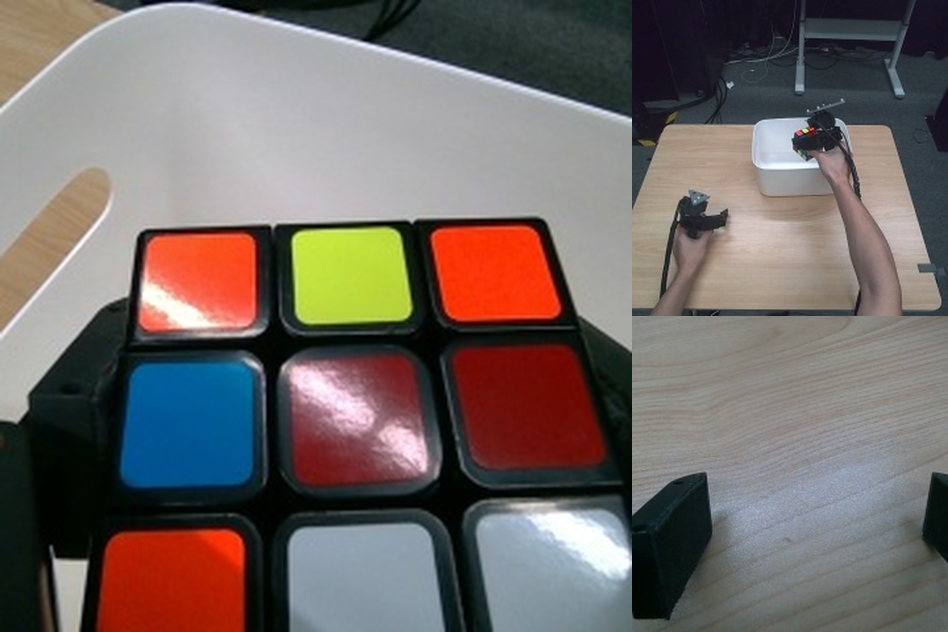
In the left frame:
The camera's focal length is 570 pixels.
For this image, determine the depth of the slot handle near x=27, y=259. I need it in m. about 0.322 m
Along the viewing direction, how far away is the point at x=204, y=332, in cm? about 7.9 cm
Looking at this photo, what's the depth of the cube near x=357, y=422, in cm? about 7.3 cm
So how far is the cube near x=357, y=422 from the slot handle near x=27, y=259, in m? about 0.307 m
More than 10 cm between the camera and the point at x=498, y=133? yep
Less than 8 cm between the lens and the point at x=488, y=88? nope
